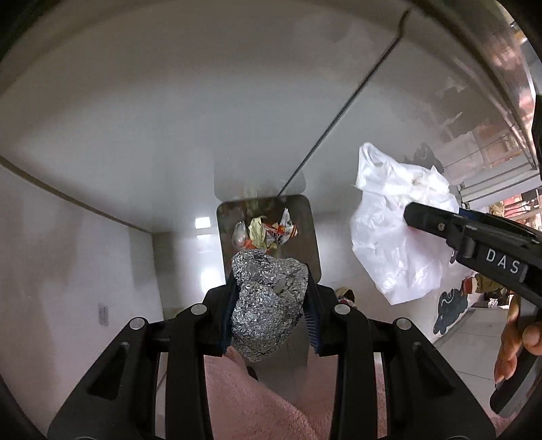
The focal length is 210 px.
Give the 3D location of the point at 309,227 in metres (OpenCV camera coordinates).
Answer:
(0.080, 0.021, 0.426)

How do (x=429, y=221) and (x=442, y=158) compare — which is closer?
(x=429, y=221)

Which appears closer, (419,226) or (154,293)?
(419,226)

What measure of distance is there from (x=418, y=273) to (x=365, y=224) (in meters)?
0.058

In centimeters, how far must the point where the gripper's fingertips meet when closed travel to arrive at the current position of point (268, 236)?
30.5

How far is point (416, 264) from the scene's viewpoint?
123 mm

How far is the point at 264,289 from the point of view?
90 millimetres

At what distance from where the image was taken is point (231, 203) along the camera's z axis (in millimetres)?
404

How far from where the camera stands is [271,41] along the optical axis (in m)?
0.088

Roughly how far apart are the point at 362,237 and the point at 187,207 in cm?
35.1

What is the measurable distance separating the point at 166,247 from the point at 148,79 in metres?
0.654

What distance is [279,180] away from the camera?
336 millimetres

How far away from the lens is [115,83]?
0.084 metres

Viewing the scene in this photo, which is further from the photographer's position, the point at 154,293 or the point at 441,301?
the point at 441,301

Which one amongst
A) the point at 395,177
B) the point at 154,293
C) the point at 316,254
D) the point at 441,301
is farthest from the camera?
the point at 441,301

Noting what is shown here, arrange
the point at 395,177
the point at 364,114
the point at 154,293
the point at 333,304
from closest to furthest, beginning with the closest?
the point at 333,304
the point at 395,177
the point at 364,114
the point at 154,293

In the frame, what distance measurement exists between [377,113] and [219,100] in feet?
0.489

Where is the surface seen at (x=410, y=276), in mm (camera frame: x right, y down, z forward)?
(102, 43, 124)

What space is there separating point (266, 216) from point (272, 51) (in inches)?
13.78

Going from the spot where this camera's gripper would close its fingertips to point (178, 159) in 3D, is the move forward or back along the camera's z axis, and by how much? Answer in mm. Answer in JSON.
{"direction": "forward", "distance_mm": 78}

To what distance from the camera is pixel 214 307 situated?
7.7 cm

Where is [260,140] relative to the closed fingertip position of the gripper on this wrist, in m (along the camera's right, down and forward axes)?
(-0.011, -0.115, 0.074)

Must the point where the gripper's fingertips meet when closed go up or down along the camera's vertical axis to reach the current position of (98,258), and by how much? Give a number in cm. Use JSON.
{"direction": "down", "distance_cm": 4.1}

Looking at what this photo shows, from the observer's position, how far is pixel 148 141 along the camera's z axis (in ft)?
0.530

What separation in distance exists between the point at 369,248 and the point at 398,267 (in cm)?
2.8

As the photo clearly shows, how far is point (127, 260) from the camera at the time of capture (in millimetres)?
411

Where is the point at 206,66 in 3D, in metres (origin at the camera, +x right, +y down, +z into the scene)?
(-0.040, -0.094, 0.100)
